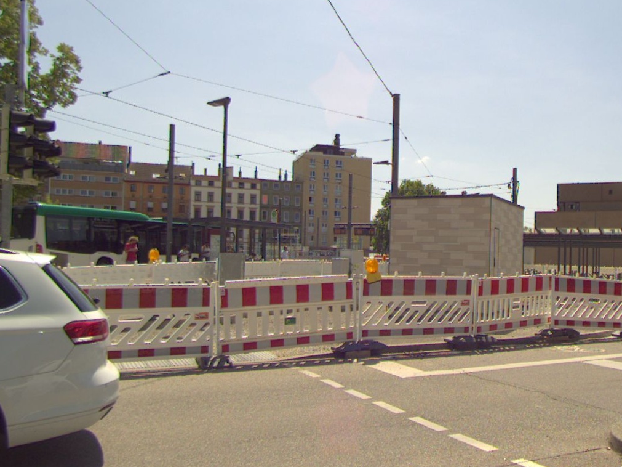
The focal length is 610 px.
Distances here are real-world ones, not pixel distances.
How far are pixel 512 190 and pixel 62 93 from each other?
33381 millimetres

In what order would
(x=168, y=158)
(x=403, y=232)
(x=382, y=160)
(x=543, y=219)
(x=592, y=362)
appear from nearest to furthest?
1. (x=592, y=362)
2. (x=403, y=232)
3. (x=382, y=160)
4. (x=168, y=158)
5. (x=543, y=219)

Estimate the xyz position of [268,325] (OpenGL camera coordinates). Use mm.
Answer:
(-815, -1756, -12161)

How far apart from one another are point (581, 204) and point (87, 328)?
5001cm

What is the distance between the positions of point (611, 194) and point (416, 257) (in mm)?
38207

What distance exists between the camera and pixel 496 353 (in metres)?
9.14

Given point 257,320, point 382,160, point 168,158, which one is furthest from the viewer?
point 168,158

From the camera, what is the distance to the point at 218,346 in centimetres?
858

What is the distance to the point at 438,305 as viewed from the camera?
15.1 m

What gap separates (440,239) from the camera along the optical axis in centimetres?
1512

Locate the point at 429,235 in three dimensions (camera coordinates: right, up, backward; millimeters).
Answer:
(3041, -34, -15299)

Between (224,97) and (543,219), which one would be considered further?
(543,219)

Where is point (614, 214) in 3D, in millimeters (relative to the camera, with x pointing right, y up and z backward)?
(20181, 1215, -38577)

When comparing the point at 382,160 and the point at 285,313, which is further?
the point at 382,160

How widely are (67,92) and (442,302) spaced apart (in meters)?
44.0

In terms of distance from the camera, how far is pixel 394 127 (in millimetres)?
22160

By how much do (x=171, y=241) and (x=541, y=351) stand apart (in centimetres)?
2823

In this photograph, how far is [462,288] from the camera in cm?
990

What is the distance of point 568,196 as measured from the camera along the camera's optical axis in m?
48.6

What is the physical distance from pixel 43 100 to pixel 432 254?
43.4 metres

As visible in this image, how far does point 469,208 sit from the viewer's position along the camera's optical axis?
14764 mm

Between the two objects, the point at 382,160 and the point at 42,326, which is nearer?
the point at 42,326

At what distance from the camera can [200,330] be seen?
38.2ft
